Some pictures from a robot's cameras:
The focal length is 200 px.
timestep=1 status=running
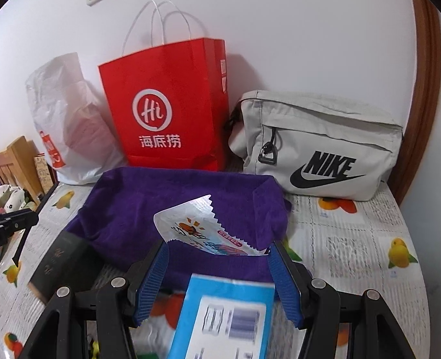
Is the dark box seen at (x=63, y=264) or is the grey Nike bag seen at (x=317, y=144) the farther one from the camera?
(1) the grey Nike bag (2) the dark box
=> 1
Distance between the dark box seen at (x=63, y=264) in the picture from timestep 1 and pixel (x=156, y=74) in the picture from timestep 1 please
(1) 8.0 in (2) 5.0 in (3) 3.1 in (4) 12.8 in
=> 4
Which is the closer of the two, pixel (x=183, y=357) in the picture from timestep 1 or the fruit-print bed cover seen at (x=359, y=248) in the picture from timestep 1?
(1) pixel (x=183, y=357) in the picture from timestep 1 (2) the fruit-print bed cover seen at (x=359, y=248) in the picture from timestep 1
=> 1
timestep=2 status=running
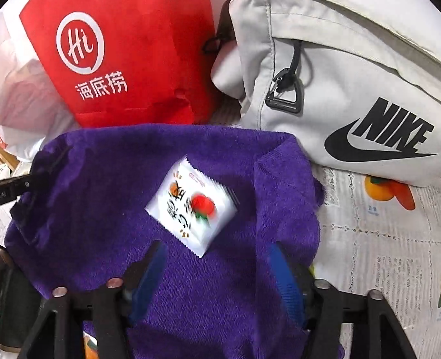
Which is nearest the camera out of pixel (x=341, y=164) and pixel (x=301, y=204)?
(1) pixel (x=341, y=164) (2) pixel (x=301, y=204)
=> 2
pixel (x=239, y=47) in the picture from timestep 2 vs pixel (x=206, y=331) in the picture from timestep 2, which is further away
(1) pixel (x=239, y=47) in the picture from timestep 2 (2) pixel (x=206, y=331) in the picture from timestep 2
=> 1
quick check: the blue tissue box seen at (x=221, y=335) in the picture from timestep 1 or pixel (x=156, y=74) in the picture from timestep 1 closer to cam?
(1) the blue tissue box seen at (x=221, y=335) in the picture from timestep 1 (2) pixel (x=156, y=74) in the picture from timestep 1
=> 1
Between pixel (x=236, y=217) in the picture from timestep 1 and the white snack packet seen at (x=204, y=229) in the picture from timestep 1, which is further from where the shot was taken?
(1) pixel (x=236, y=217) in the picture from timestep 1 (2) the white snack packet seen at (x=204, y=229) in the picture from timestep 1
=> 1
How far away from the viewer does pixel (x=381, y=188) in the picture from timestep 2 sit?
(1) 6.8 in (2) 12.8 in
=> 1
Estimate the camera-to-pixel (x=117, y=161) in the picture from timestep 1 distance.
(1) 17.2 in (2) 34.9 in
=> 1
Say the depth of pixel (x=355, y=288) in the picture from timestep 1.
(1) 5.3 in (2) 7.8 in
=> 2
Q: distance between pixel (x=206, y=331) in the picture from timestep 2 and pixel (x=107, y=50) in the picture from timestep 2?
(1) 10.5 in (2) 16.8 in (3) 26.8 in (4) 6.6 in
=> 1
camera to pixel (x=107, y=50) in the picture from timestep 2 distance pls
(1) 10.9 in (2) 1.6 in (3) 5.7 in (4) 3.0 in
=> 3
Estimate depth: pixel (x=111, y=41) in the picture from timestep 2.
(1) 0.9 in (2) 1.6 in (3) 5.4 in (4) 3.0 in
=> 3
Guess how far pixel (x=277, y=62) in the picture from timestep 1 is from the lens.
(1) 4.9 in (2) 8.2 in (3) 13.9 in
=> 3
